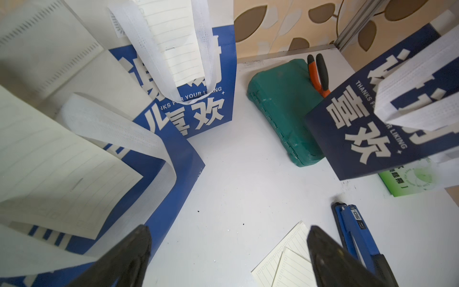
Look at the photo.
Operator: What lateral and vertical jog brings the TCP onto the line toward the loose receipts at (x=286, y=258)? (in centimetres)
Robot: right by 10.8 cm / down by 23.2 cm
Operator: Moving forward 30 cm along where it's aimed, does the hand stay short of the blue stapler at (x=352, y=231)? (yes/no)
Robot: no
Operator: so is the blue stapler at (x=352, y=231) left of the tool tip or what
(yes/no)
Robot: no
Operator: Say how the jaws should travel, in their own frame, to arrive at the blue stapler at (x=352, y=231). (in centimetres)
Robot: right by 24.5 cm / down by 20.0 cm / forward by 14.6 cm
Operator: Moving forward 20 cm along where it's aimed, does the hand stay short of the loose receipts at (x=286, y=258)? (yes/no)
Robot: no
